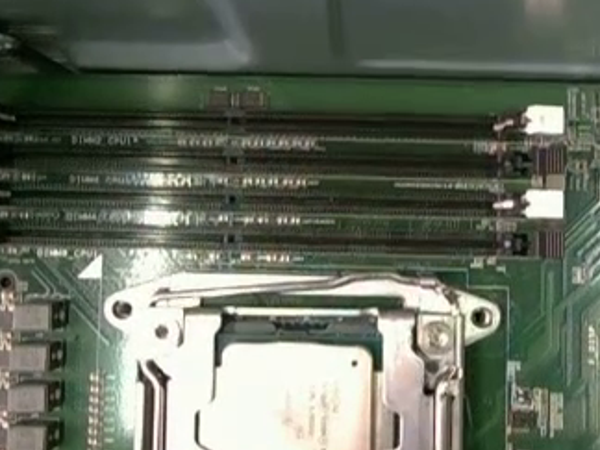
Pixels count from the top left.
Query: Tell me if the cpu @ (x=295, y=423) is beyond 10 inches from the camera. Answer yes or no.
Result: no
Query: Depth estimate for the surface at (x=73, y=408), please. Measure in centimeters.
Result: Close to 19.8 centimeters.
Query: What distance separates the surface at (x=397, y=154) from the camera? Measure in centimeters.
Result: I'd estimate 19.1 centimeters.
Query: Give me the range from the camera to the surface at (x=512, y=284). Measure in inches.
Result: Roughly 7.5 inches.
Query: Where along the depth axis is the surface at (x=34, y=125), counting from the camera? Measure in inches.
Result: The depth is 7.8 inches.
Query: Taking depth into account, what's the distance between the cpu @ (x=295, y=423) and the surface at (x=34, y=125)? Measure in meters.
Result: Best guess: 0.104 meters.
